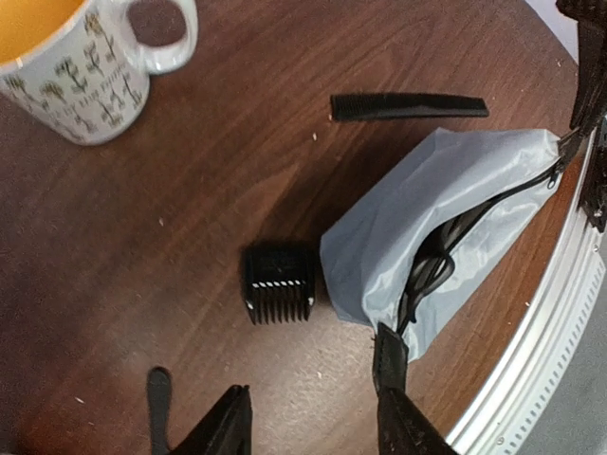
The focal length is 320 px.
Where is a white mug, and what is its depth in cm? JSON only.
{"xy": [82, 82], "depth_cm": 12.7}
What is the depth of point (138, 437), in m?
0.192
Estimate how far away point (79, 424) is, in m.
0.181
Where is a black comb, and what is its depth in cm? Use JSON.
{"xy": [279, 270], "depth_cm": 21.5}
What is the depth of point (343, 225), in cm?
20.7
